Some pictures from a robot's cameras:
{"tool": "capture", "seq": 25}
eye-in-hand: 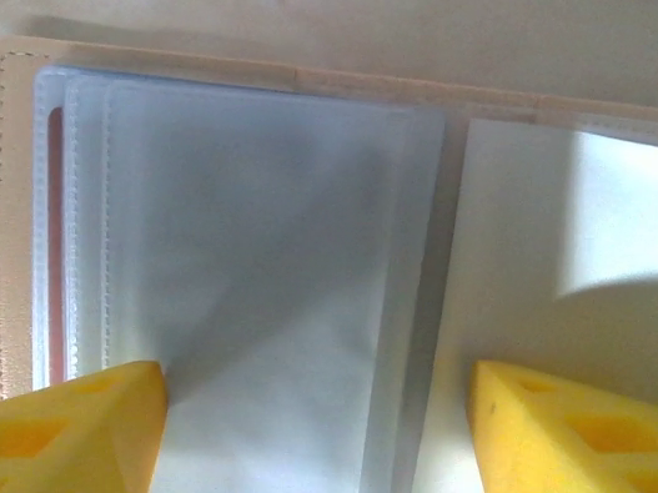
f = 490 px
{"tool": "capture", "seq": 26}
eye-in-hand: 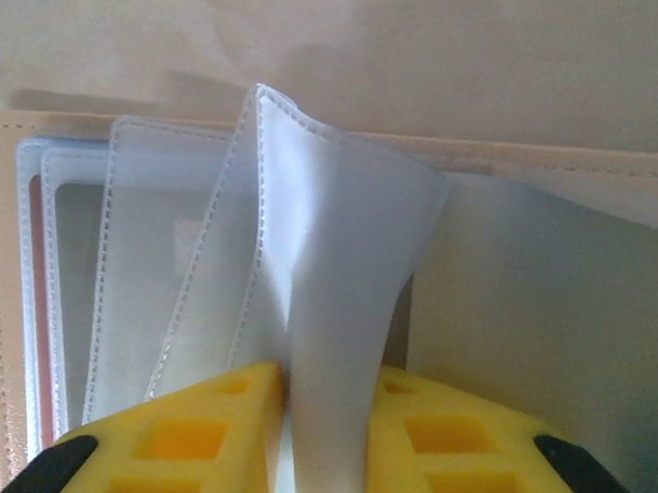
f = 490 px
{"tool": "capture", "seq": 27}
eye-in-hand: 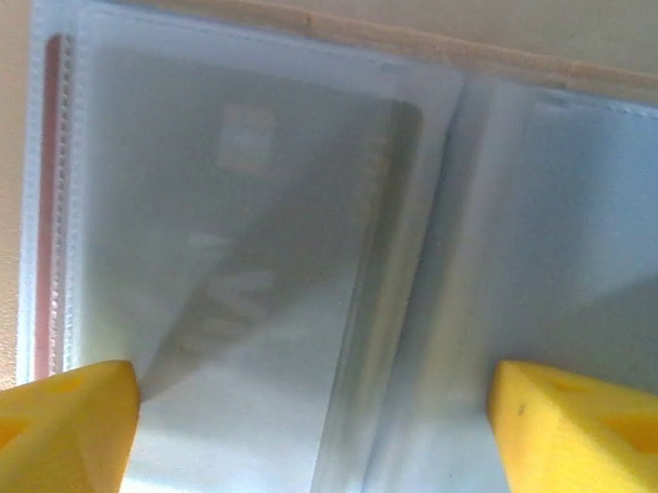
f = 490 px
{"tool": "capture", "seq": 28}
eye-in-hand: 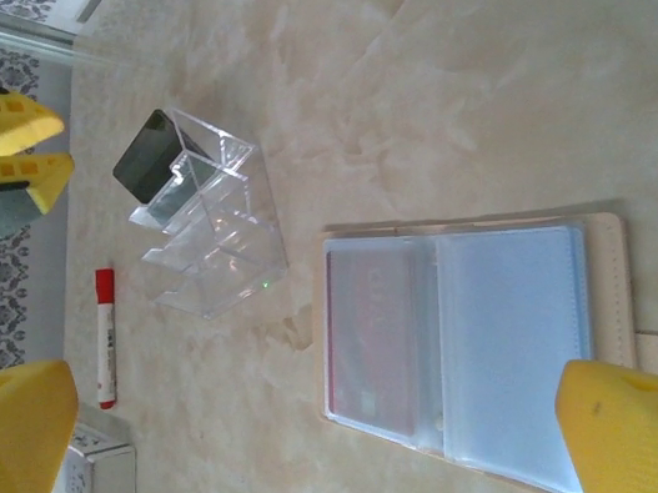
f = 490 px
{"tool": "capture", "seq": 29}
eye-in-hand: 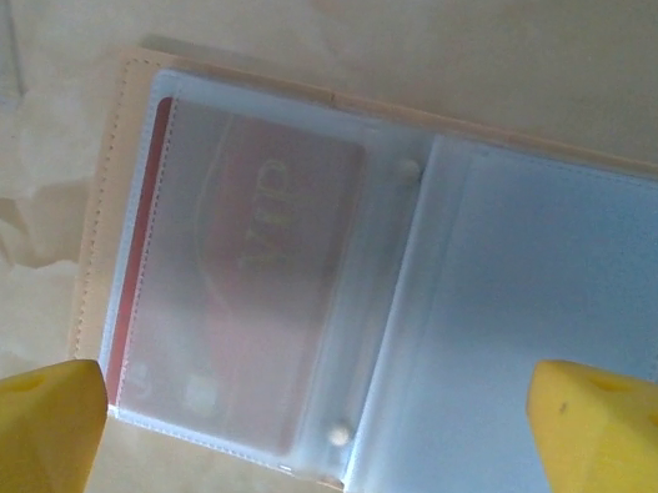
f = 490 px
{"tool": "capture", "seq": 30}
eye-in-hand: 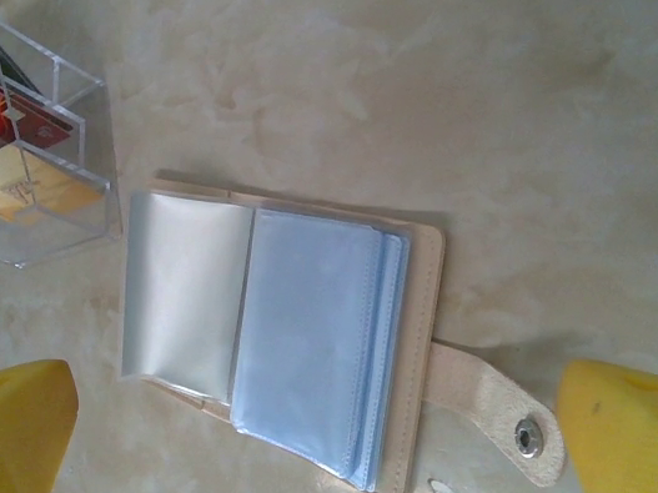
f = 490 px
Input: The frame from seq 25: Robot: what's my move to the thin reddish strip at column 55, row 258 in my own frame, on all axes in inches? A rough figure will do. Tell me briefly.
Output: 2 in left, 1 in up and 0 in forward.
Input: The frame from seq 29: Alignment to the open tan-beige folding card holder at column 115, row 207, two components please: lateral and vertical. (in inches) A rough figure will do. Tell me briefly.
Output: Approximately 2 in left and 0 in up.
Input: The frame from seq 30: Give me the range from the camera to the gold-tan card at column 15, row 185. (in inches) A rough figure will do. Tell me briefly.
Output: Approximately 10 in.
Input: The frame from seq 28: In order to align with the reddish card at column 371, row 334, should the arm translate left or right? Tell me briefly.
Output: Right, judging by the image.
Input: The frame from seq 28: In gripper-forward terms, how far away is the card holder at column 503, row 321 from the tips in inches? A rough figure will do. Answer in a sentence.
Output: That'd be 3 in.
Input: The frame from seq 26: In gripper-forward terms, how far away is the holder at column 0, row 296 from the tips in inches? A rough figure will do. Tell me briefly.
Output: 1 in ahead.
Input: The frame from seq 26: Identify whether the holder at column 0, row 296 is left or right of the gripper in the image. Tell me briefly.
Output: left
